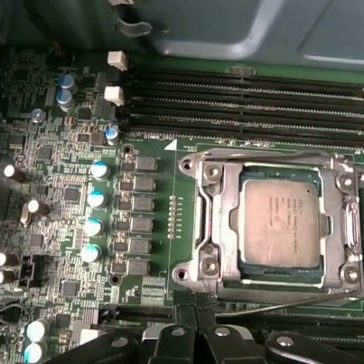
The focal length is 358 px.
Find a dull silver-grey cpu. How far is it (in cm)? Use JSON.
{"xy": [281, 228], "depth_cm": 17.5}
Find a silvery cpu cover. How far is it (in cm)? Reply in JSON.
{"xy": [223, 235], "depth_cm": 17.4}
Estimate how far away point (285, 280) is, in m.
0.174
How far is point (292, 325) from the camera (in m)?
0.168
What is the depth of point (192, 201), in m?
0.184
